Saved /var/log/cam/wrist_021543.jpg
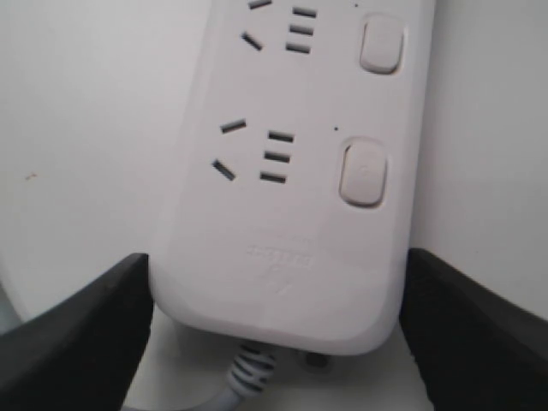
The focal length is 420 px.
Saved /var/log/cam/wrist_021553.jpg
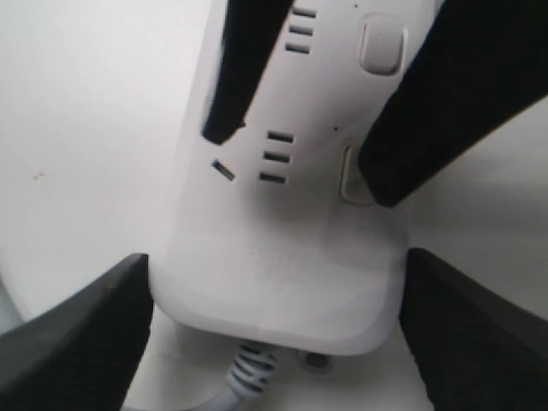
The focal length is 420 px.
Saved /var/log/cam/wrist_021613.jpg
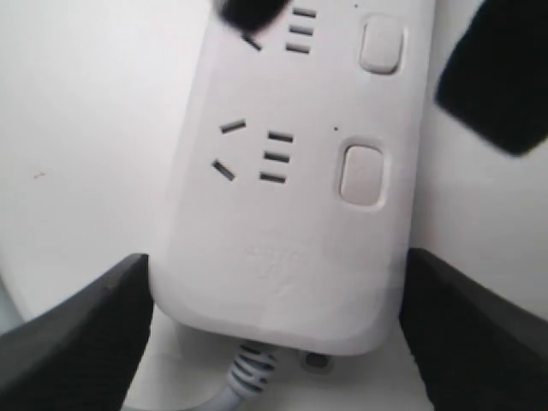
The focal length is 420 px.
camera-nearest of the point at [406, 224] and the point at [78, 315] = point at [78, 315]
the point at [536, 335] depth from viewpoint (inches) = 2.9
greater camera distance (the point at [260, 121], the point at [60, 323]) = point at [260, 121]
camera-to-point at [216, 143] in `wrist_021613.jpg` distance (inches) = 4.4
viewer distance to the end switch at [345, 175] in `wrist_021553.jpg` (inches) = 4.5
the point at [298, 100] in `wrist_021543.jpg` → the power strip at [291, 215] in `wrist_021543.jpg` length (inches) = 1.3
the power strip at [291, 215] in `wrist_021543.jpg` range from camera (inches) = 4.4
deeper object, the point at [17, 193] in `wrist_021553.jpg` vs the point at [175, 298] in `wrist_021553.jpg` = point at [17, 193] in `wrist_021553.jpg`
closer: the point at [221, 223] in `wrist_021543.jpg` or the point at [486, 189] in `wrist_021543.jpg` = point at [221, 223] in `wrist_021543.jpg`
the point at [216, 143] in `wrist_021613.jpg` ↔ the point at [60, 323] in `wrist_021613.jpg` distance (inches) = 2.2
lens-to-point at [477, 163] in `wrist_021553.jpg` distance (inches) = 6.1
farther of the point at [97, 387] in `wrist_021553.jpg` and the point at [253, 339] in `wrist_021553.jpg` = point at [253, 339] in `wrist_021553.jpg`
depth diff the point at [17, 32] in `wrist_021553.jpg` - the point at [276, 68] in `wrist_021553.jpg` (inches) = 1.6
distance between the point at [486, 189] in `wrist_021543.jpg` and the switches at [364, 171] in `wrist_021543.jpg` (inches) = 2.5
